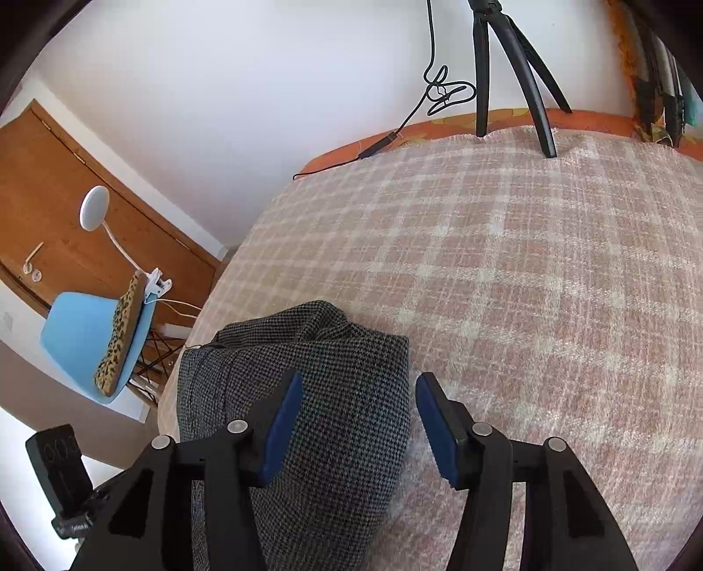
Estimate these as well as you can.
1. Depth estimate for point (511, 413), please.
Looks like 10.9 cm.
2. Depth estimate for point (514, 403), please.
Looks like 11.1 cm.
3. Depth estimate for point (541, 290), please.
Looks like 13.0 cm.
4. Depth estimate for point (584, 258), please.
Looks like 12.1 cm.
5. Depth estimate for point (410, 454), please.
Looks like 12.7 cm.
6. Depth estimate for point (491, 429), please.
Looks like 7.1 cm.
